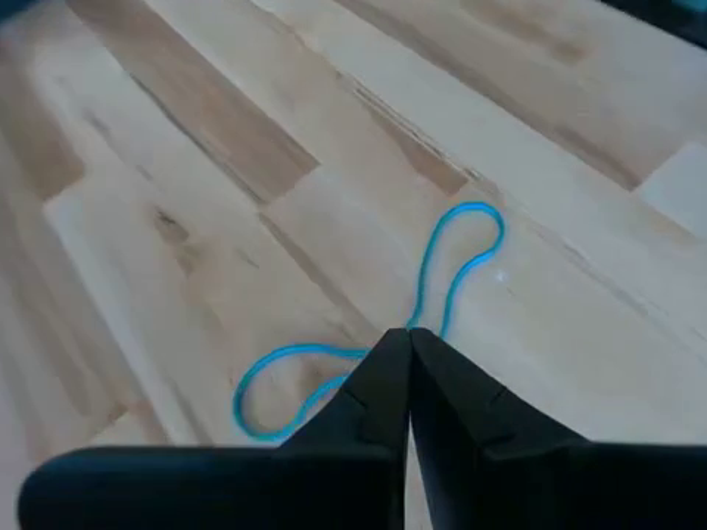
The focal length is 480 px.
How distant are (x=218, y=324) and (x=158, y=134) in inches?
5.31

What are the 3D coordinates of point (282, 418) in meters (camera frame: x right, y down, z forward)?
(-0.029, 0.062, 0.194)

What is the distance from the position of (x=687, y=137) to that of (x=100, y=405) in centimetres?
29.2

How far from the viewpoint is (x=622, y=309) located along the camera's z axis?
0.185m

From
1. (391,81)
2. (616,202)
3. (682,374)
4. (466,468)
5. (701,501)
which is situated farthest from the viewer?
(391,81)

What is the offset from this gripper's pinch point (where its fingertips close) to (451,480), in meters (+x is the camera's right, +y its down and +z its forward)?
(0.001, 0.013, -0.038)

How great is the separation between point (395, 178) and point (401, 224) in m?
0.027

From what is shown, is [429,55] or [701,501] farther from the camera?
[429,55]

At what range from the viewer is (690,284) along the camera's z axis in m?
0.184

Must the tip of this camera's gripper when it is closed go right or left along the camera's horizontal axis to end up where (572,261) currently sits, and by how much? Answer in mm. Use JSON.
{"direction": "right", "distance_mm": 79}

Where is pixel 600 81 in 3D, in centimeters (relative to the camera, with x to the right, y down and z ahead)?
(12.5, -9.3, 23.8)

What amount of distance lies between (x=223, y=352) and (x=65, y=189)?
15.3 cm

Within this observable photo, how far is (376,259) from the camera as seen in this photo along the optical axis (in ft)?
0.716

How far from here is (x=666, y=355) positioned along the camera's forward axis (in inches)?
6.88

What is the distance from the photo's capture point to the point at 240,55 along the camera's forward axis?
11.95 inches

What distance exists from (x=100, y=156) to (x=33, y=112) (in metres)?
0.078

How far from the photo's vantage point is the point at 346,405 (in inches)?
2.70

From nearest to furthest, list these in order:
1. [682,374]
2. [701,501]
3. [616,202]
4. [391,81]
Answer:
[701,501] < [682,374] < [616,202] < [391,81]

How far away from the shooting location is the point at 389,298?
8.20 inches

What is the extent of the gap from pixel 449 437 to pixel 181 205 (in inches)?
8.71

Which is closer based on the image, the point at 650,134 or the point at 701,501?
the point at 701,501

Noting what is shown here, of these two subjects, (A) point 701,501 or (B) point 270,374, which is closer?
(A) point 701,501

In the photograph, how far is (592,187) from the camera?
0.212 meters

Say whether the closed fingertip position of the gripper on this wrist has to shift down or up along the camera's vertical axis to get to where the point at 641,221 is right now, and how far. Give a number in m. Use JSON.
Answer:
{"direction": "up", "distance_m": 0.039}

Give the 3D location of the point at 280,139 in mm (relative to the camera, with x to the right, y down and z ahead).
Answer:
(-40, -69, 264)

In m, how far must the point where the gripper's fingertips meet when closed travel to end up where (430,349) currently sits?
0.017

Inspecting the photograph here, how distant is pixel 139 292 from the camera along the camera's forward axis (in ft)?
0.777
